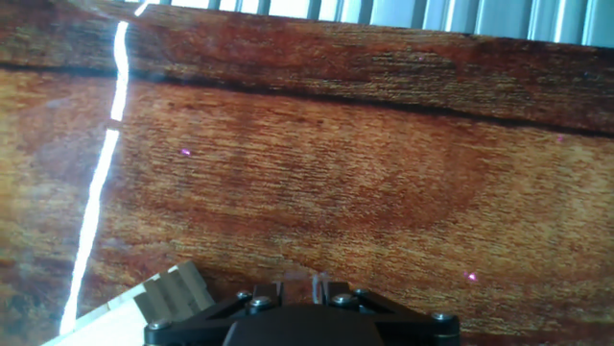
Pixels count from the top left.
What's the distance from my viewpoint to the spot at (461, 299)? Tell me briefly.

In this image, the depth of the spot at (461, 299) is roughly 321 mm.

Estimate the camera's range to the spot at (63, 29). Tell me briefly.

The depth of the spot at (63, 29) is 356 mm.

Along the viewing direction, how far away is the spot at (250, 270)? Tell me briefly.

Along the camera's viewing axis, the spot at (250, 270) is 335 mm out.

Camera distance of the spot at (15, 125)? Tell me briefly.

Measured from the camera, the spot at (15, 125) is 356 mm away.

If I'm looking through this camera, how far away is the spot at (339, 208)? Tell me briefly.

The spot at (339, 208) appears at a camera distance of 331 mm.

